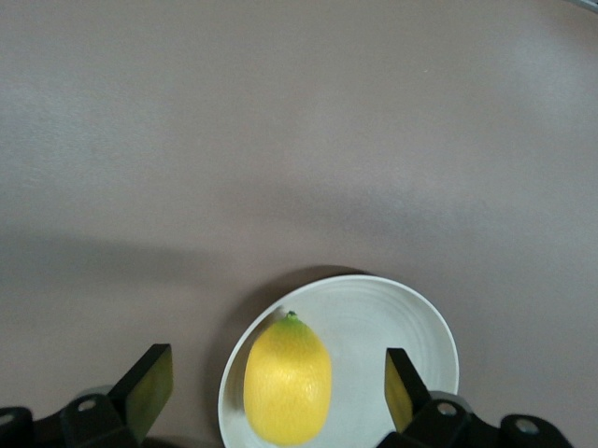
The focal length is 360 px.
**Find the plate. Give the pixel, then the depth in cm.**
(x=392, y=317), 29.7 cm

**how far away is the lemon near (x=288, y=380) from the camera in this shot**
Roughly 23.2 cm from the viewpoint.

